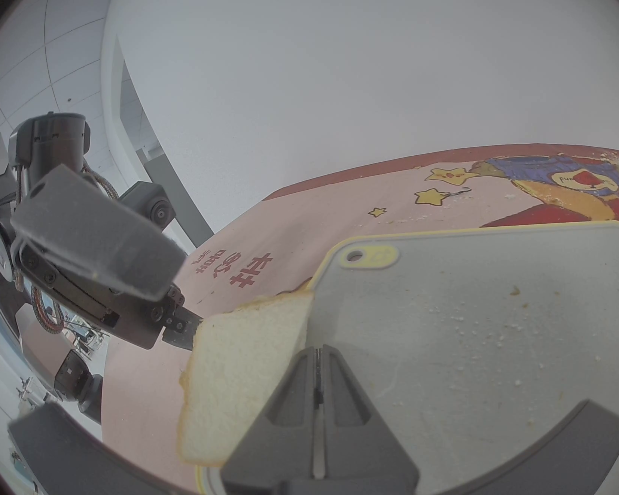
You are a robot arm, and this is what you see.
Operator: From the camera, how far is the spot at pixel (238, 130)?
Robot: Roughly 561 mm.
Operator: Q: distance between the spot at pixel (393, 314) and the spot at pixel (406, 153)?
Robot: The distance is about 369 mm.
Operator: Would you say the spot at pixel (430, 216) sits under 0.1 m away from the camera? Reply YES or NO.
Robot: NO
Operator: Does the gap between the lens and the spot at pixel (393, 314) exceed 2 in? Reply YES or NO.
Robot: YES
